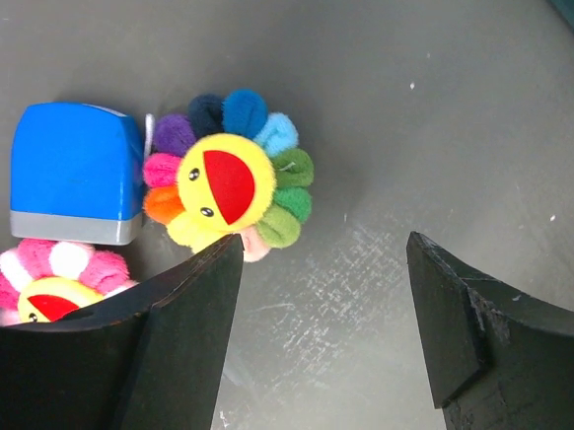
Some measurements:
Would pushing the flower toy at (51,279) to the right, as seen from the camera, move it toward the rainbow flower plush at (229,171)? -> yes
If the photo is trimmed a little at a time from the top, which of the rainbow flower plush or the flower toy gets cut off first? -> the rainbow flower plush
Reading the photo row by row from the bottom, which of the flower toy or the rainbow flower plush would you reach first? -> the flower toy
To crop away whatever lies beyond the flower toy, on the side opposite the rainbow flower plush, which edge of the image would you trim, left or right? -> left
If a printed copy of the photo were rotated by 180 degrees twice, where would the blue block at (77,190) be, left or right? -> left
